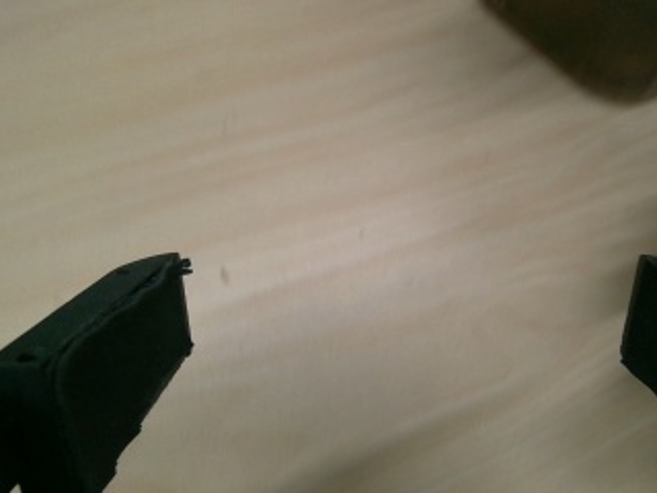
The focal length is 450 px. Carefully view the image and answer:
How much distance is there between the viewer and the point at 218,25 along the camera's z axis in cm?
25.5

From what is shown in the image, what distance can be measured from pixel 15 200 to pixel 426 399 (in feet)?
0.620

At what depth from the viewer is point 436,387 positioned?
14.7 centimetres

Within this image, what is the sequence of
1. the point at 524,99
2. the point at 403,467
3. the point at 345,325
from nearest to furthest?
the point at 403,467
the point at 345,325
the point at 524,99

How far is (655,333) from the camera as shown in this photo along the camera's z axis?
7.3 centimetres

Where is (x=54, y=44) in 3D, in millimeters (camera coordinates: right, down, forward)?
(-149, -111, 256)

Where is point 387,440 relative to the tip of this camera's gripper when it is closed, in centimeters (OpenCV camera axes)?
(0.0, 5.4, 2.8)

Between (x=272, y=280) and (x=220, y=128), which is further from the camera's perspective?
(x=220, y=128)

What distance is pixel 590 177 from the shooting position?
18.5cm

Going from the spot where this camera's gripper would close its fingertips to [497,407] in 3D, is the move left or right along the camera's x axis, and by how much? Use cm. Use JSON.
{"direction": "right", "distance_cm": 3.7}

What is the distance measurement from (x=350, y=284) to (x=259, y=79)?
12.4cm

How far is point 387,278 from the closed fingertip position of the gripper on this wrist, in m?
0.056

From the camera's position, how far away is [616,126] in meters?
0.198

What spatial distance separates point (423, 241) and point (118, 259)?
0.121 metres

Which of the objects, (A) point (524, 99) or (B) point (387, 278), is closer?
(B) point (387, 278)

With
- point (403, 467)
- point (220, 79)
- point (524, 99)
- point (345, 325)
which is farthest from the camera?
point (220, 79)

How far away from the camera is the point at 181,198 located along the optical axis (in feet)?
0.641

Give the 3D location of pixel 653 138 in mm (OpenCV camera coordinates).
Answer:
(151, -50, 193)

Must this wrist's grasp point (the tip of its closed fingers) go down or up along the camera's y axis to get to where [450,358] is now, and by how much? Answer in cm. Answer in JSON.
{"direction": "down", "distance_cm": 3.1}

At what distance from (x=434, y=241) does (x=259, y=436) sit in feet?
0.311

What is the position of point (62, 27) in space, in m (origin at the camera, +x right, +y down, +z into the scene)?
(-0.149, -0.123, 0.263)

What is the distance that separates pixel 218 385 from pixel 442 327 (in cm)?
8.0

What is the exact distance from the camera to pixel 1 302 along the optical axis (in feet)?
0.580

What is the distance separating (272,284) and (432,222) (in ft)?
0.224

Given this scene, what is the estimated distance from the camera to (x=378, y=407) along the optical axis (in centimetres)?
14.5

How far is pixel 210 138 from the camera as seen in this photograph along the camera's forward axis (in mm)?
212

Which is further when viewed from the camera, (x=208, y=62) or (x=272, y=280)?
(x=208, y=62)
